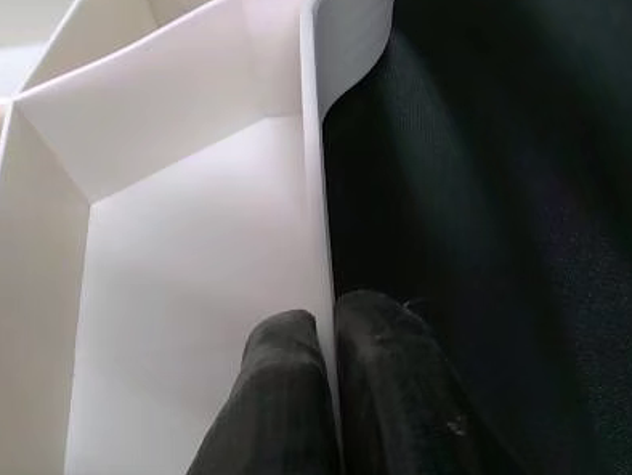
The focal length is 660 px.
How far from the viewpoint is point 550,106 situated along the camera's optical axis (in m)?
0.154

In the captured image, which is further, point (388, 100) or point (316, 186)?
point (388, 100)

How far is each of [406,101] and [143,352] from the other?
85 millimetres

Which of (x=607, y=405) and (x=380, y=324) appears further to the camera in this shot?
(x=607, y=405)

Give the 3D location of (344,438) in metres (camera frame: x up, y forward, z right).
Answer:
(-0.022, 0.070, 0.003)

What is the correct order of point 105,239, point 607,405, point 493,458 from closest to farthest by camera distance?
1. point 493,458
2. point 607,405
3. point 105,239

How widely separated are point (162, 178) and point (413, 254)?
6.3cm

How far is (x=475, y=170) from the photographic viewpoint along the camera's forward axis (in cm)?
14.7

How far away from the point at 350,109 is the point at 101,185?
6.5 cm

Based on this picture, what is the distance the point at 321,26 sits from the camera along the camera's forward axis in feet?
0.464

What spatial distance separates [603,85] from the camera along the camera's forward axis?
155mm

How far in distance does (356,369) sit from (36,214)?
3.77 inches

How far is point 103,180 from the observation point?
0.523 feet

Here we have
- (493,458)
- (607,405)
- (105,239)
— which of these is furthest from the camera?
(105,239)

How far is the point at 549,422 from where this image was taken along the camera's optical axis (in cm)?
11.4

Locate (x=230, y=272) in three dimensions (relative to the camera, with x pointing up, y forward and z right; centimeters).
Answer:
(-0.8, 14.0, -1.9)

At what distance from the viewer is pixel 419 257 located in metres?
0.139

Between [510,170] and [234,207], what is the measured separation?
6.1cm

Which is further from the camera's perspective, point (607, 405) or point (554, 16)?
point (554, 16)

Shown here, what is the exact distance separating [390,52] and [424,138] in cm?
2.9

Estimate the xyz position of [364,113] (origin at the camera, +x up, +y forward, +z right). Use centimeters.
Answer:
(3.0, 16.4, 1.2)

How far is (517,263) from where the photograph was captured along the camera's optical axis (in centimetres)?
13.3

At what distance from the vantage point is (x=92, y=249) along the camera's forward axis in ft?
0.492
